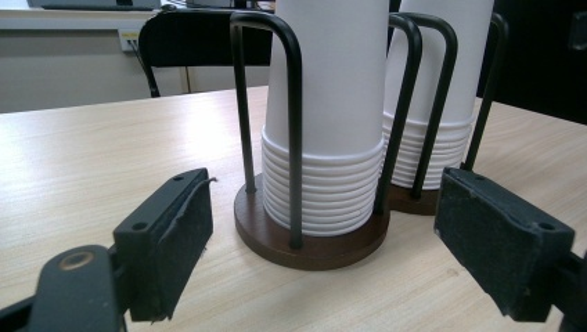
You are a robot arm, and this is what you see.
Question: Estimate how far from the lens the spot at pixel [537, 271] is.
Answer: 62 millimetres.

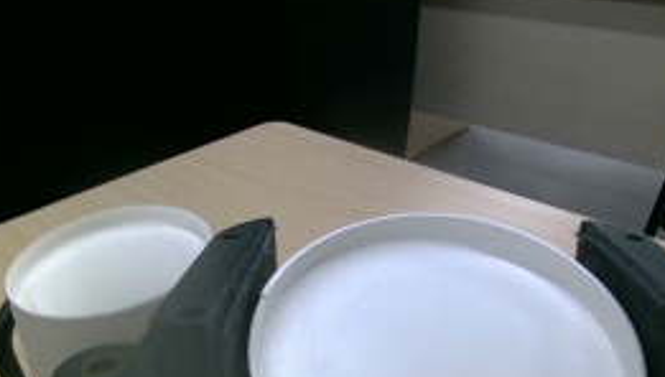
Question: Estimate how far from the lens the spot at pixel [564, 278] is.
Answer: 86 millimetres.

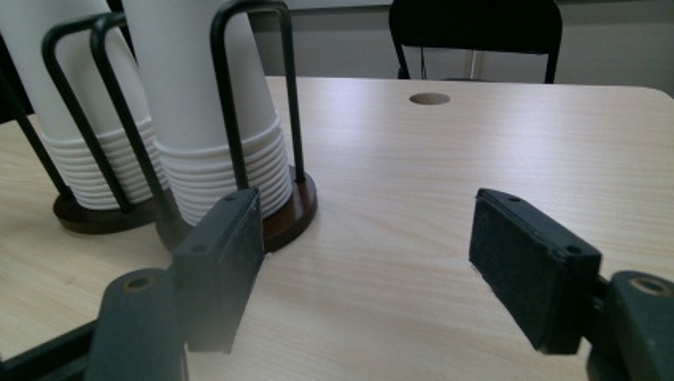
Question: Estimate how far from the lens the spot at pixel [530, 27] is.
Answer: 790 millimetres.

